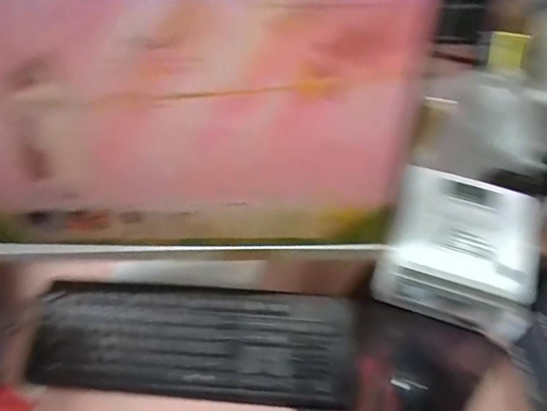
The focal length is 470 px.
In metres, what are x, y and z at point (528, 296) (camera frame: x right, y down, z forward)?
(0.319, 0.114, 0.598)

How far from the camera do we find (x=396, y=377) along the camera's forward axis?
636 millimetres

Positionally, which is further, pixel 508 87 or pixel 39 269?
pixel 508 87

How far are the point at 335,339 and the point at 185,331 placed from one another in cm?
20.8

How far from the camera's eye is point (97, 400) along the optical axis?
1.965 feet

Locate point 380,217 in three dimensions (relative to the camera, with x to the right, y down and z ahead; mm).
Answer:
(140, 16, 622)

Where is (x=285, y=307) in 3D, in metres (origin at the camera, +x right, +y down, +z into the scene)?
(0.016, 0.144, 0.663)

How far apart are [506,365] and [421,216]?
0.748 ft

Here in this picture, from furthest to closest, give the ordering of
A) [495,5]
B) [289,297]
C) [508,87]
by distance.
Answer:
[495,5]
[508,87]
[289,297]

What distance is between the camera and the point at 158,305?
67.1cm

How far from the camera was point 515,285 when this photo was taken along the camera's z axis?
0.602 meters

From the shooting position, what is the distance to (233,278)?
677 mm

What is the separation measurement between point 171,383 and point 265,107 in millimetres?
385

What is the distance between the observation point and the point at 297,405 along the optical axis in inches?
24.36

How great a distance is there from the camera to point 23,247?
0.572 metres

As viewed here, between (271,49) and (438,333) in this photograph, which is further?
(438,333)

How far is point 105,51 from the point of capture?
18.71 inches

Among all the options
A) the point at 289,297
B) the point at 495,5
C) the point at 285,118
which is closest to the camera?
the point at 285,118

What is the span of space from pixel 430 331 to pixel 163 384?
14.92 inches

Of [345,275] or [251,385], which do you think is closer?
[251,385]

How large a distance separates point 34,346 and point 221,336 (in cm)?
26.0

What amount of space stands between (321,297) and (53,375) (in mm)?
389

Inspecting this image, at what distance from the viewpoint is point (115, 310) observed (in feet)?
2.168
